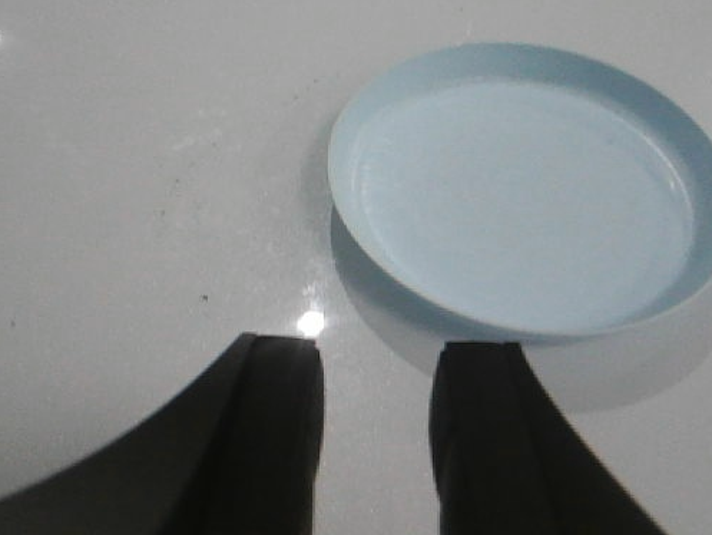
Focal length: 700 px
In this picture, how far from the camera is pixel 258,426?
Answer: 3.5 inches
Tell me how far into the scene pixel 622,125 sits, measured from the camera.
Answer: 14.5 inches
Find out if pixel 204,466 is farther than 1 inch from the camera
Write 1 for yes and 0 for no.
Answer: 1
